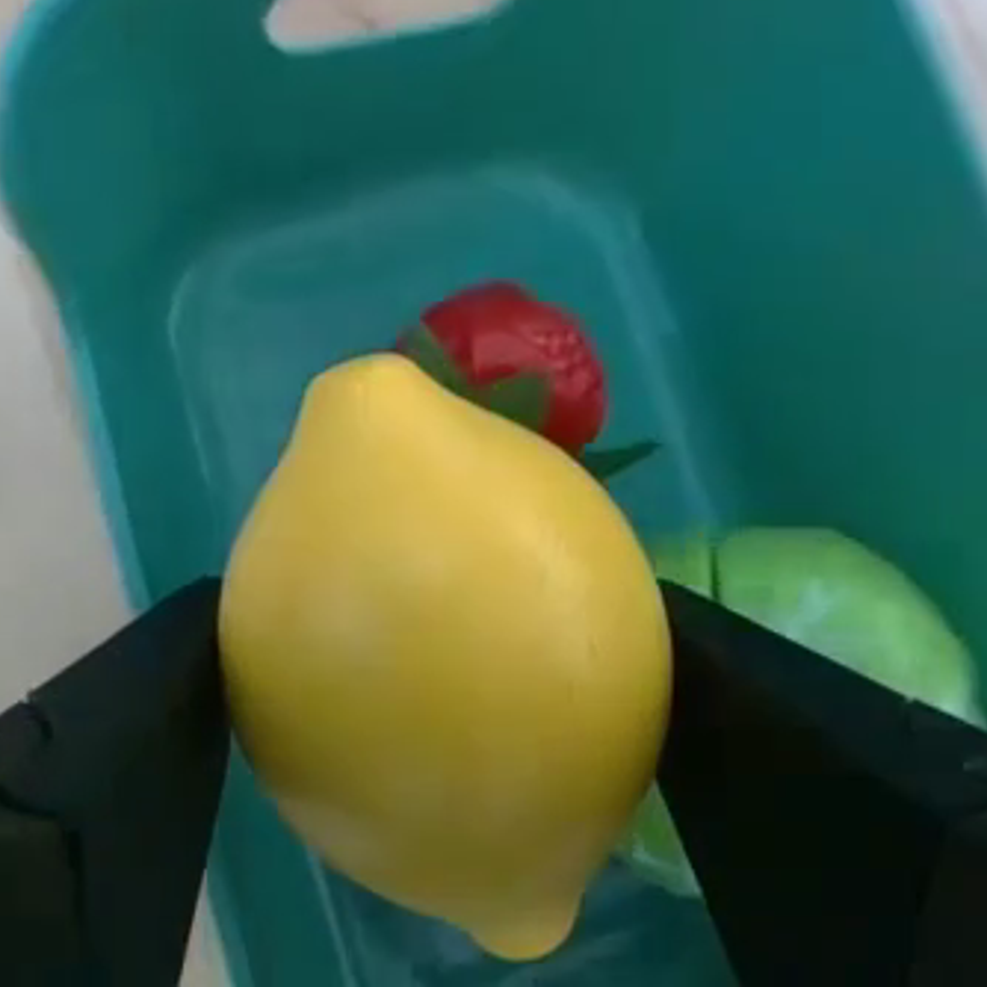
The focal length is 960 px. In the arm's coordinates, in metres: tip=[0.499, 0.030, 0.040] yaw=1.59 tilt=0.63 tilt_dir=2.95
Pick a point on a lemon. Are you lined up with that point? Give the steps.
Lemon: at (444, 648)
Going straight down, the gripper lands at: (444, 631)
Gap right in the image ≈ -0.007 m
Gap up in the image ≈ -0.005 m
Image right, in the arm's axes = (cos(yaw), sin(yaw)) = (cos(1.59), sin(1.59)) = (-0.019, 1.000)
Image up, in the arm's axes = (-sin(yaw), cos(yaw)) = (-1.000, -0.019)
Move = gap right × image right + gap up × image up = -0.007 × (-0.019, 1.000) + (-0.005) × (-1.000, -0.019) = (0.005, -0.007) m
Target = tip + move = (0.499, 0.030) + (0.005, -0.007) = (0.504, 0.023) m
Distance to move = √(0.005² + (-0.007)²) = 0.009 m
Lined up (within 0.02 m)? 0.009 < 0.02, so yes
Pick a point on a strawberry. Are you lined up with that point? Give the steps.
Strawberry: at (512, 367)
Going straight down, the gripper lands at: (444, 631)
Gap right in the image ≈ 0.012 m
Gap up in the image ≈ 0.035 m
Image right, in the arm's axes = (cos(yaw), sin(yaw)) = (cos(1.59), sin(1.59)) = (-0.019, 1.000)
Image up, in the arm's axes = (-sin(yaw), cos(yaw)) = (-1.000, -0.019)
Move = gap right × image right + gap up × image up = 0.012 × (-0.019, 1.000) + 0.035 × (-1.000, -0.019) = (-0.035, 0.011) m
Target = tip + move = (0.499, 0.030) + (-0.035, 0.011) = (0.464, 0.041) m
Distance to move = √((-0.035)² + 0.011²) = 0.037 m
Lined up (within 0.02 m)? 0.037 ≥ 0.02, so no
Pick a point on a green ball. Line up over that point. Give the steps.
Green ball: at (817, 619)
Going straight down, the gripper lands at: (444, 631)
Gap right in the image ≈ 0.045 m
Gap up in the image ≈ 0.001 m
Image right, in the arm's axes = (cos(yaw), sin(yaw)) = (cos(1.59), sin(1.59)) = (-0.019, 1.000)
Image up, in the arm's axes = (-sin(yaw), cos(yaw)) = (-1.000, -0.019)
Move = gap right × image right + gap up × image up = 0.045 × (-0.019, 1.000) + 0.001 × (-1.000, -0.019) = (-0.002, 0.045) m
Target = tip + move = (0.499, 0.030) + (-0.002, 0.045) = (0.497, 0.075) m
Distance to move = √((-0.002)² + 0.045²) = 0.045 m
Already lined up (within 0.02 m)? 0.045 ≥ 0.02, so no
